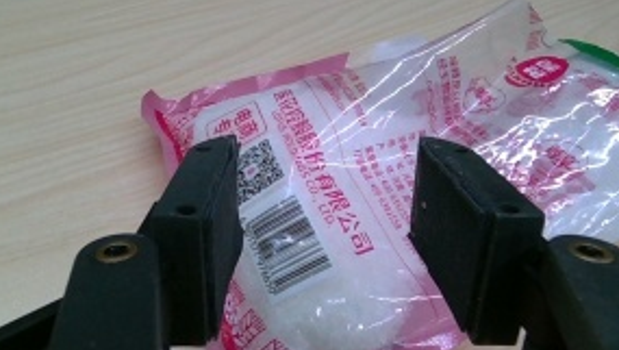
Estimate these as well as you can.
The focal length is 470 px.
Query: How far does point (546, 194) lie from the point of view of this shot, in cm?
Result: It's about 17 cm away.
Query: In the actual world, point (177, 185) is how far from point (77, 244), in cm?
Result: Roughly 12 cm.
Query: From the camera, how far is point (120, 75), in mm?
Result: It's 260 mm away.
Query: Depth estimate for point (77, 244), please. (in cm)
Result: Looks like 19 cm.
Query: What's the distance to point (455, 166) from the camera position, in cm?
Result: Depth: 10 cm.
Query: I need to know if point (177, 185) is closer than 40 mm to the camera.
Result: no
